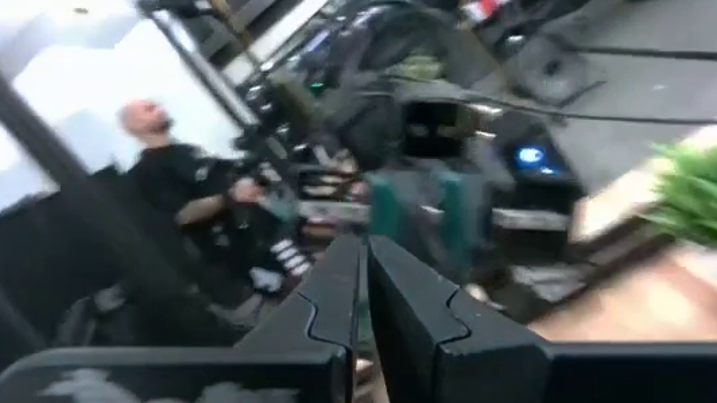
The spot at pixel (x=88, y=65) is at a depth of 291.2cm.
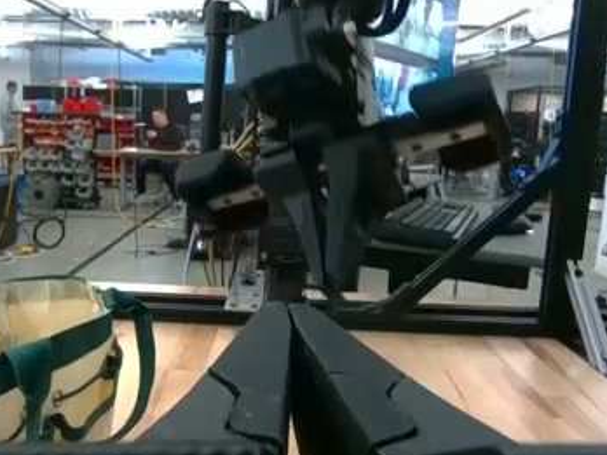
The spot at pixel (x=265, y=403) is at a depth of 6.6cm.
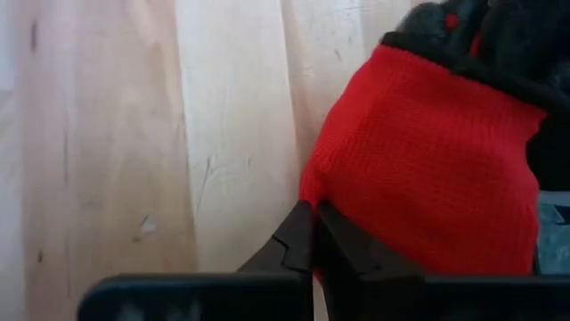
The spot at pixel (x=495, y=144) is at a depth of 8.8cm.
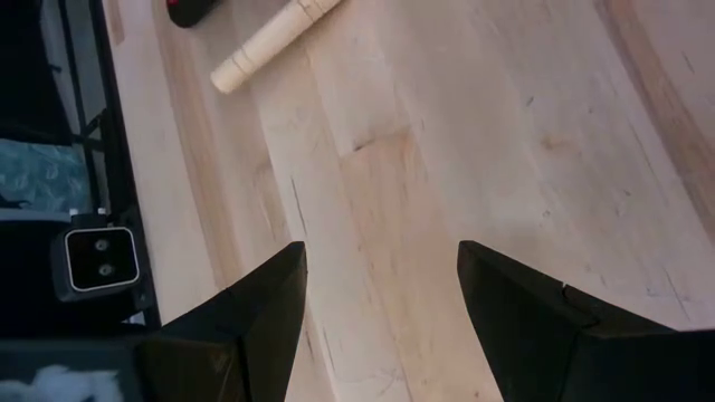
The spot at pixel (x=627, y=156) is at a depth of 13.6cm.
